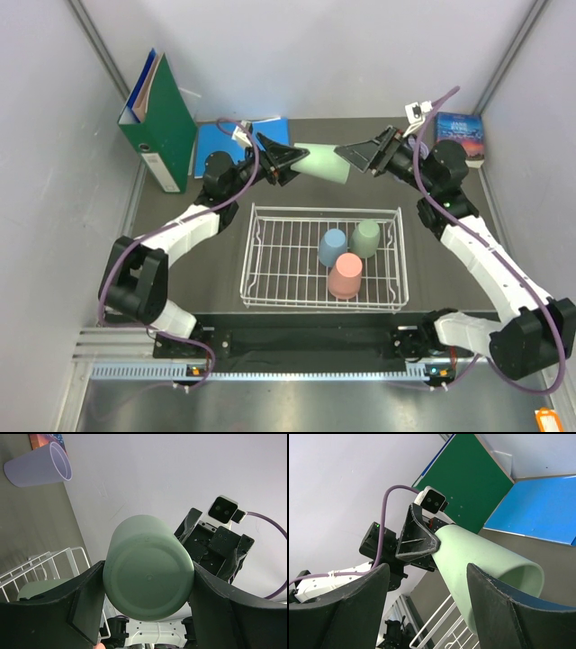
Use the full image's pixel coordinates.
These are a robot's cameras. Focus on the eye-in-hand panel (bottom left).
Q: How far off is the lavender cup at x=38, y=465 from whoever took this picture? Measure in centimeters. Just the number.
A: 38.7
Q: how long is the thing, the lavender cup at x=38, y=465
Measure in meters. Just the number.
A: 0.145
